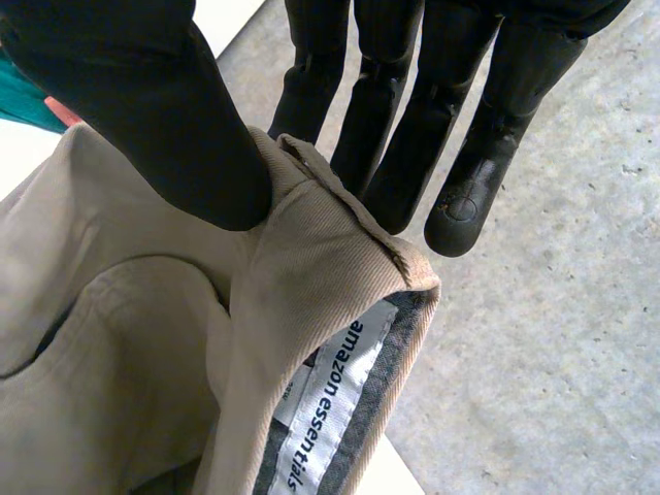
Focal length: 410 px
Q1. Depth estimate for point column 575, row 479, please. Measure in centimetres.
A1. ~59.2 cm

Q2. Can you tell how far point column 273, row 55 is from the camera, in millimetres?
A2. ~880 mm

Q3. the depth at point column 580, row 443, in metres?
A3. ~0.593 m

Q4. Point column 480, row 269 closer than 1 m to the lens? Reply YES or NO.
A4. YES

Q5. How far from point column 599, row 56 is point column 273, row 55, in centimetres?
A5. ~60.7 cm

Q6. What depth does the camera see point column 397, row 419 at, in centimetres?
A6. ~70.8 cm

